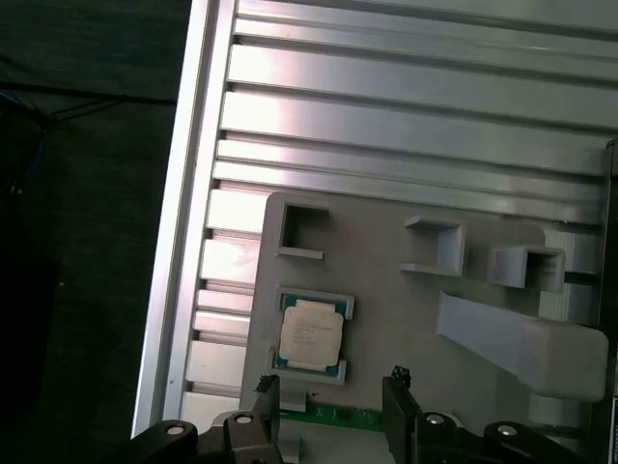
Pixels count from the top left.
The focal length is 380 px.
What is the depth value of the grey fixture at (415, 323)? 291 millimetres
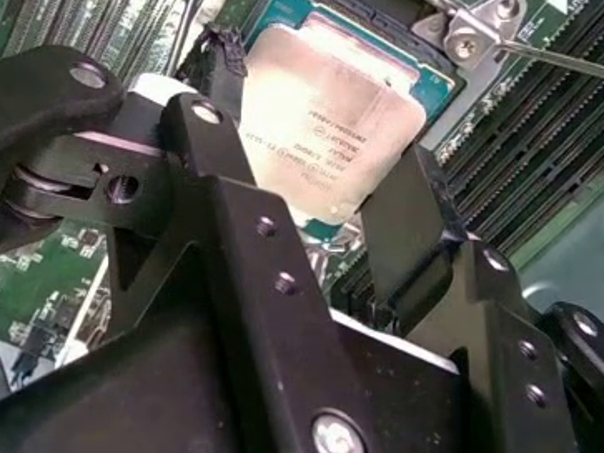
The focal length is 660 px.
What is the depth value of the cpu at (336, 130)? 152 millimetres
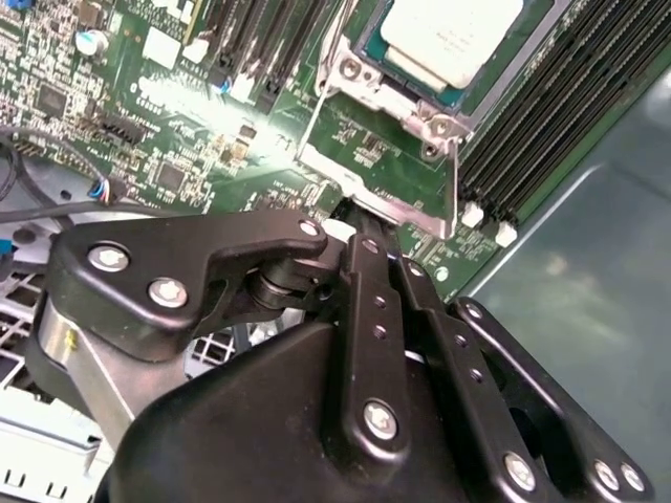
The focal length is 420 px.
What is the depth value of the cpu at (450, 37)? 160 millimetres
